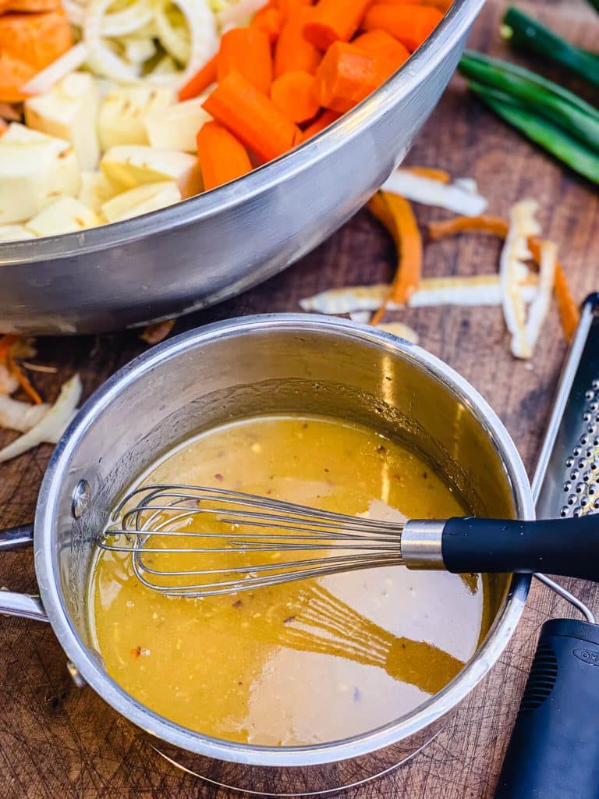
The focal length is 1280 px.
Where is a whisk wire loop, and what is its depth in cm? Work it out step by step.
Location: (240, 539)
Edge pixels: (101, 534), (398, 546)
Apparent size = √((398 − 101)² + (546 − 534)²) = 297 px
True size ≈ 10.5 cm
Depth = focal length × true size ÷ apparent size = 1280 × 10.5 ÷ 297 = 45.3 cm
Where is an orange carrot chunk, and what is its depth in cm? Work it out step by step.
Location: (252, 118)
Edge pixels: (217, 87), (289, 150)
Apparent size = √((289 − 217)² + (150 − 87)²) = 96 px
True size ≈ 3.6 cm
Depth = focal length × true size ÷ apparent size = 1280 × 3.6 ÷ 96 = 48.0 cm
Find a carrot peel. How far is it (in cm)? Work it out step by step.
Location: (403, 244)
Edge pixels: (395, 195), (405, 302)
Apparent size = √((405 − 395)² + (302 − 195)²) = 107 px
True size ≈ 4.5 cm
Depth = focal length × true size ÷ apparent size = 1280 × 4.5 ÷ 107 = 53.8 cm
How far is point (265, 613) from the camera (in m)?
0.442
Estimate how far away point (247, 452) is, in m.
0.483
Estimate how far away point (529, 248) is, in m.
0.543
